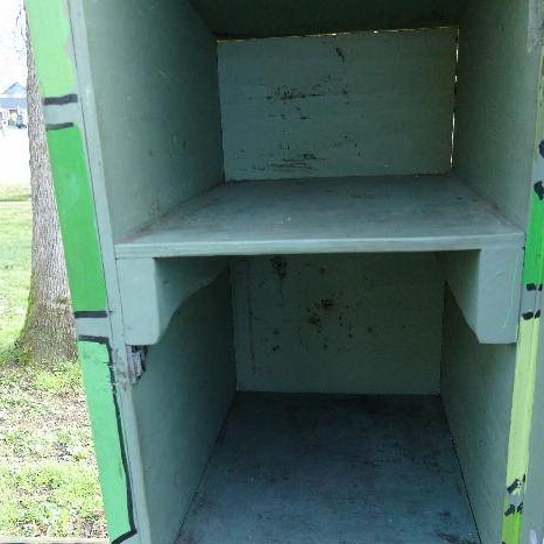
Tell me how far into the scene the middle shelf at pixel column 332, row 507 sits, measured from the camera. Measure in cm. Answer in JSON.
=> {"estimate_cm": 118.7}
